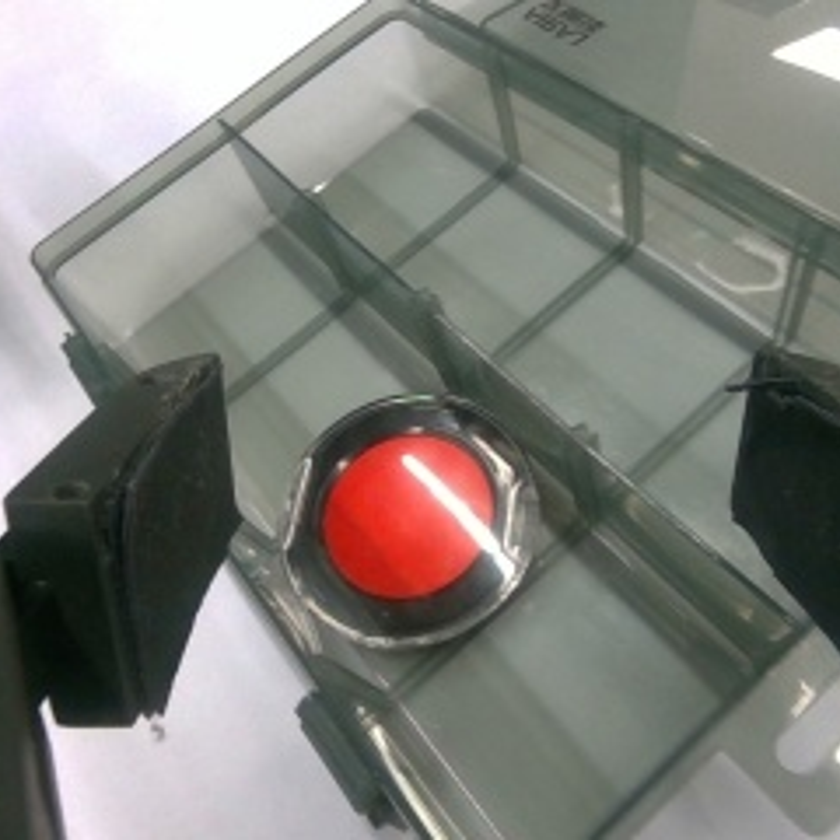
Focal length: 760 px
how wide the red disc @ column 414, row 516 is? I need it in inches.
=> 1.6 inches.
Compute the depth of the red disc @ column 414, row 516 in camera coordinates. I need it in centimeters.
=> 17.4 centimeters.
